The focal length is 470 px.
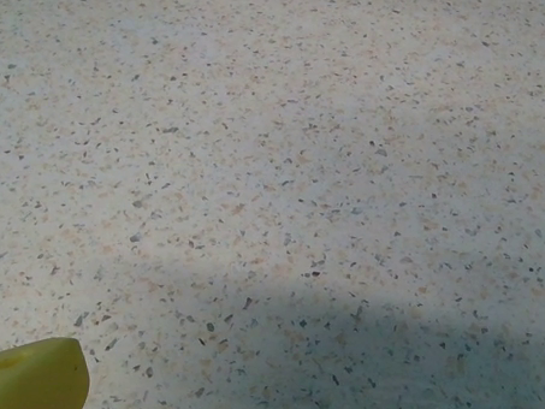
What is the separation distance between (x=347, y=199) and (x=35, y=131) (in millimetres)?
154

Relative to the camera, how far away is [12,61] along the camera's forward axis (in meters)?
0.269

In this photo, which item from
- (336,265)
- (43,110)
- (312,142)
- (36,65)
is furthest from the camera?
(36,65)

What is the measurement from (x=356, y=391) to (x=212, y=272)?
0.224 ft

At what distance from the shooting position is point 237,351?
165 mm

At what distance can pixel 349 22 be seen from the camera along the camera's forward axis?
275mm

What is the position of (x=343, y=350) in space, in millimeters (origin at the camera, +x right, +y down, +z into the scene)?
(25, 50, 163)

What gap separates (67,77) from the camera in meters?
0.258

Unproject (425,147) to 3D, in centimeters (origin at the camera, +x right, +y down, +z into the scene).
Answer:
(7.1, -2.7, 21.4)

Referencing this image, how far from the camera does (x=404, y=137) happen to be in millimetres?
218

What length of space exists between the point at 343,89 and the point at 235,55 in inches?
2.57

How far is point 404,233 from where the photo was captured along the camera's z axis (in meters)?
0.188

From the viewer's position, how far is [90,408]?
158 mm

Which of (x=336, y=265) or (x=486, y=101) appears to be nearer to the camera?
(x=336, y=265)

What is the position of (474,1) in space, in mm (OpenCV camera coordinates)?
(128, -128, 283)

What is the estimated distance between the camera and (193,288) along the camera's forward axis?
0.593 feet

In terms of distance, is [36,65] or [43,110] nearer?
[43,110]

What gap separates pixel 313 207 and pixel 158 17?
0.169m

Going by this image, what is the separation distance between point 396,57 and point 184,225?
149 mm

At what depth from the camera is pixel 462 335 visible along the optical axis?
162mm

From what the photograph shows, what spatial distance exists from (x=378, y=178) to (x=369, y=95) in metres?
0.054

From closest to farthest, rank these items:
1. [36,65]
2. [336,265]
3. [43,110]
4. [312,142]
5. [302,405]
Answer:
[302,405] < [336,265] < [312,142] < [43,110] < [36,65]

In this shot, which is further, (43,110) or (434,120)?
(43,110)
